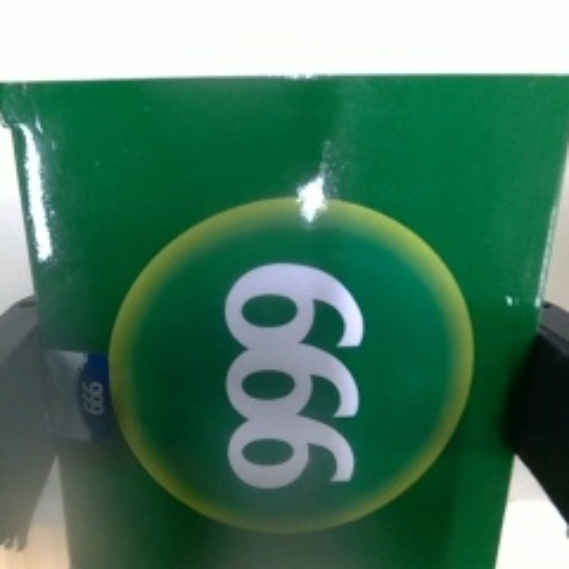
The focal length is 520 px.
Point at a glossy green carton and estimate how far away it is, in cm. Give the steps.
Pixel: (290, 224)
Edges: (41, 322), (536, 322)
Size in the image = 536 - 41 = 495 px
Actual size: about 7.5 cm
Depth = focal length * actual size / size in the image = 520 * 7.5 / 495 = 7.9 cm
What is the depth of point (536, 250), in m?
0.074
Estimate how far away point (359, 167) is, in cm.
7.0
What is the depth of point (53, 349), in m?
0.080
